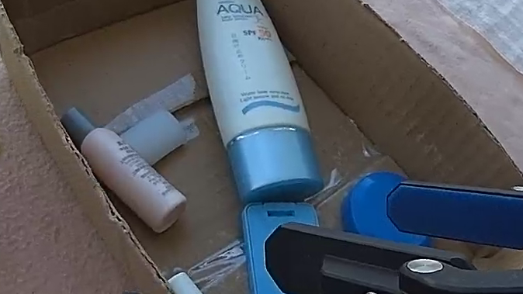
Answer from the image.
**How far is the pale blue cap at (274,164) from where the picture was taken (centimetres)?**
21.9 centimetres

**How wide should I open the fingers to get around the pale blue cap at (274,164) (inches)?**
1.6 inches

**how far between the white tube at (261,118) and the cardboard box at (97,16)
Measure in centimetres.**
12.3 centimetres

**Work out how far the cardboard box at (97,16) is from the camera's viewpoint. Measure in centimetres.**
25.5 centimetres

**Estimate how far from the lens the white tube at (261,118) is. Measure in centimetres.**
22.7 centimetres

